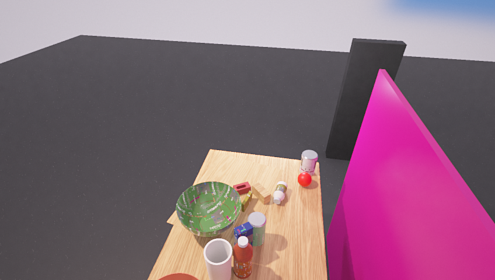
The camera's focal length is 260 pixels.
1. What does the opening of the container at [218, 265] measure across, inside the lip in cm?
7.7 cm
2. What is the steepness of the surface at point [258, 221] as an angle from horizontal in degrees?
0°
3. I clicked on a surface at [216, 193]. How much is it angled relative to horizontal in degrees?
59°
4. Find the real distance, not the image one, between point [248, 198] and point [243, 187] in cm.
10.1 cm
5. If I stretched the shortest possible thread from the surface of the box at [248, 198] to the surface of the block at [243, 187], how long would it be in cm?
3.2 cm
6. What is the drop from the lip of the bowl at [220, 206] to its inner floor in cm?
11.5 cm
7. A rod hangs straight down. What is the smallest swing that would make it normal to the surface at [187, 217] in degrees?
51°
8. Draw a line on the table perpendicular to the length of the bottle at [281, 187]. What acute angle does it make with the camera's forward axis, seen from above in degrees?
70°
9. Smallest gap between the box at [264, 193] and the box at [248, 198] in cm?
2.2 cm
